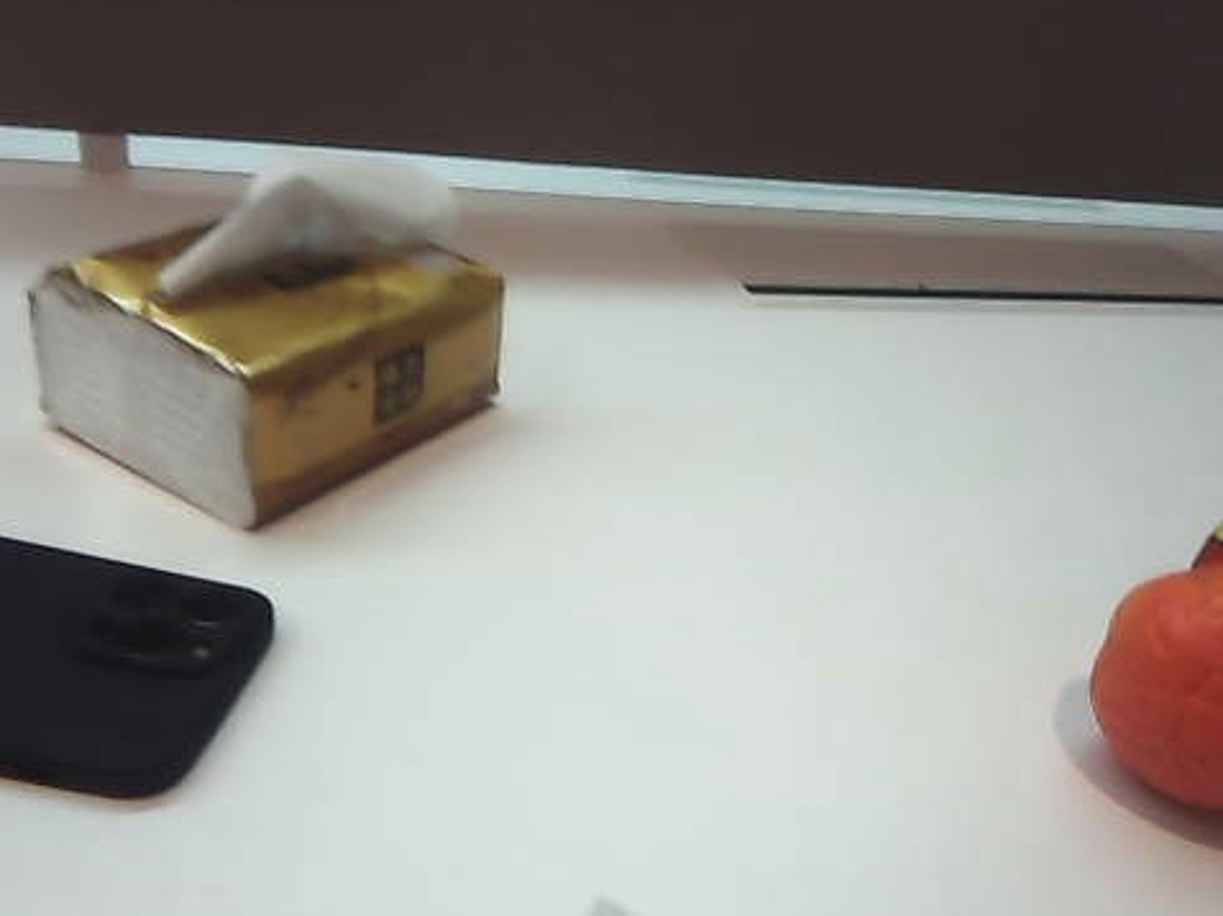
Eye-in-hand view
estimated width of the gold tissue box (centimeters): 9
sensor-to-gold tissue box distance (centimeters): 36
